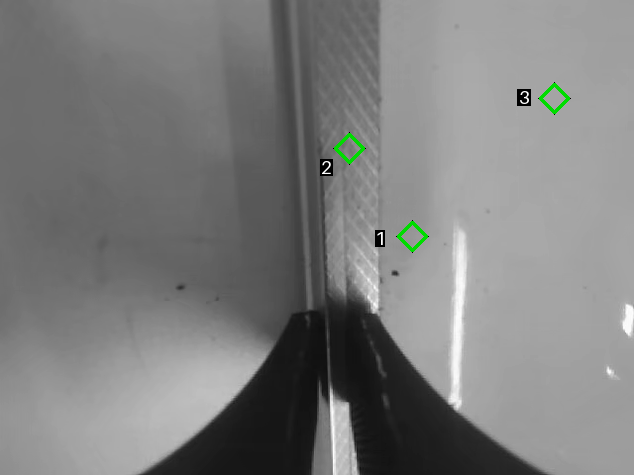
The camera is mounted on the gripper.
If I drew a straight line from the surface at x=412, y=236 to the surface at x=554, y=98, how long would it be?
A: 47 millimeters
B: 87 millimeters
A: 47 millimeters

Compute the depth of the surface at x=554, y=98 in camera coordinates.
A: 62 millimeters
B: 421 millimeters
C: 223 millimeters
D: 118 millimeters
D: 118 millimeters

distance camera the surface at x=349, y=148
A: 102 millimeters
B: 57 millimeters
A: 102 millimeters

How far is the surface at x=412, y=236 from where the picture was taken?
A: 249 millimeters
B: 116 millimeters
B: 116 millimeters

